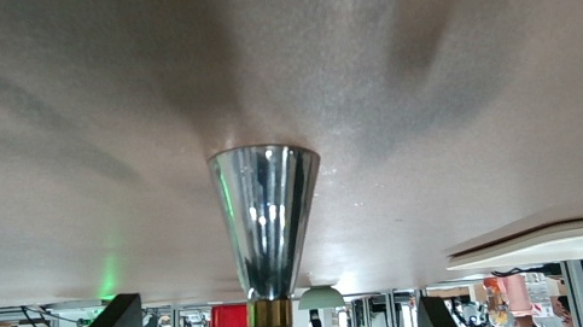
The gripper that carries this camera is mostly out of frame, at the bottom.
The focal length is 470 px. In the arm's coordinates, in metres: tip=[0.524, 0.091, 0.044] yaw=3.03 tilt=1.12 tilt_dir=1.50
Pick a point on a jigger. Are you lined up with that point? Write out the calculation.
Jigger: at (263, 182)
Where the gripper would land, going straight down: (269, 176)
Gap right in the picture: about 0.000 m
Gap up in the picture: about 0.027 m
Picture right, in the arm's axes = (cos(yaw), sin(yaw)) = (cos(3.03), sin(3.03)) = (-0.994, 0.111)
Picture up, in the arm's axes = (-sin(yaw), cos(yaw)) = (-0.111, -0.994)
Move = gap right * picture right + gap up * picture up = 0.000 * (-0.994, 0.111) + 0.027 * (-0.111, -0.994) = (-0.003, -0.027) m
Goal = tip + move = (0.524, 0.091) + (-0.003, -0.027) = (0.521, 0.064) m
Distance to move = sqrt((-0.003)^2 + (-0.027)^2) = 0.027 m
Lined up (within 0.02 m)? 0.027 >= 0.02, so no
